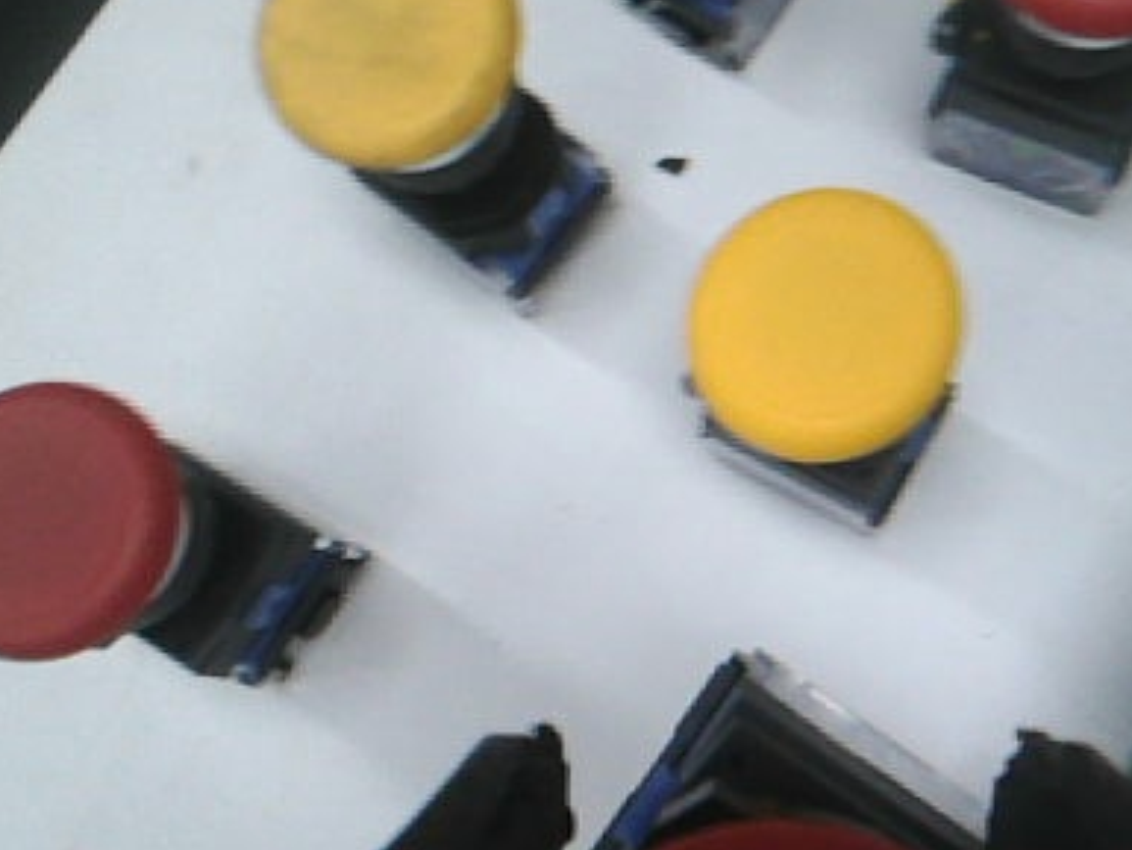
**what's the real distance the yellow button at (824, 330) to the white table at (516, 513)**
3.4 inches

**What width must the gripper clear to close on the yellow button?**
1.7 inches

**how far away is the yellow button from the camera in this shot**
8.5 inches

